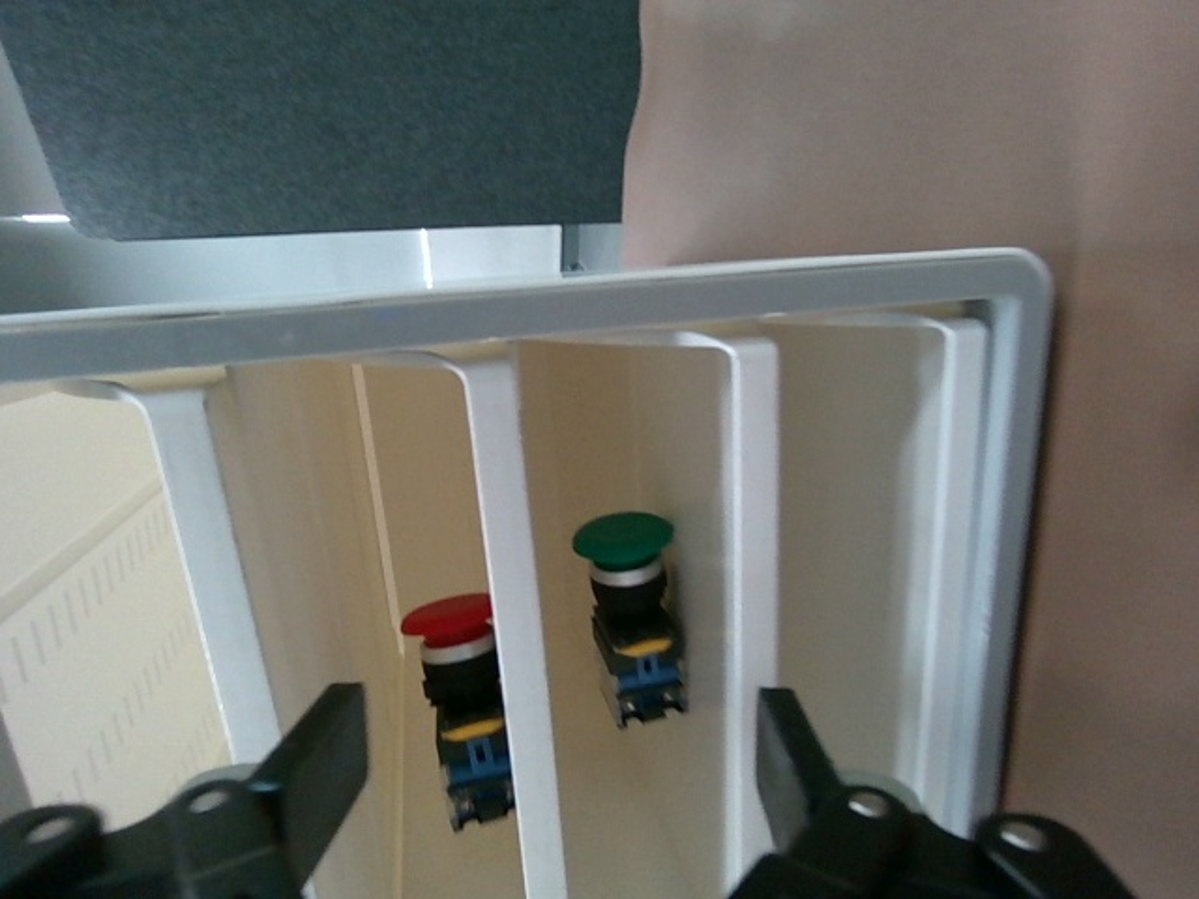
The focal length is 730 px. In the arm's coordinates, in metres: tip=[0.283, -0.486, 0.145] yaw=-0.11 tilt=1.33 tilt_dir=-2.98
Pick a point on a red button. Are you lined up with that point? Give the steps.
Red button: pixel (456, 618)
Going straight down, the gripper lands at: (1100, 625)
Error right in the picture: about -0.098 m
Error up in the picture: about -0.027 m
Picture right, in the arm's axes = (cos(yaw), sin(yaw)) = (cos(-0.11), sin(-0.11)) = (0.994, -0.110)
Picture up, in the arm's axes = (-sin(yaw), cos(yaw)) = (0.110, 0.994)
Move = error right * picture right + error up * picture up = -0.098 * (0.994, -0.110) + (-0.027) * (0.110, 0.994) = (-0.100, -0.016) m
New position = tip + move = (0.283, -0.486) + (-0.100, -0.016) = (0.183, -0.502) m
Distance to move = sqrt((-0.100)^2 + (-0.016)^2) = 0.101 m
Lined up (within 0.02 m)? 0.101 >= 0.02, so no
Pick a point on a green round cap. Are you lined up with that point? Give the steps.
Green round cap: pixel (622, 542)
Going straight down, the gripper lands at: (1100, 625)
Error right in the picture: about -0.107 m
Error up in the picture: about -0.010 m (measured in the arm's xy plane; from this camera angle, the point appears above the landing spot)
Picture right, in the arm's axes = (cos(yaw), sin(yaw)) = (cos(-0.11), sin(-0.11)) = (0.994, -0.110)
Picture up, in the arm's axes = (-sin(yaw), cos(yaw)) = (0.110, 0.994)
Move = error right * picture right + error up * picture up = -0.107 * (0.994, -0.110) + (-0.010) * (0.110, 0.994) = (-0.107, 0.002) m
New position = tip + move = (0.283, -0.486) + (-0.107, 0.002) = (0.176, -0.484) m
Distance to move = sqrt((-0.107)^2 + 0.002^2) = 0.107 m
Lined up (within 0.02 m)? 0.107 >= 0.02, so no
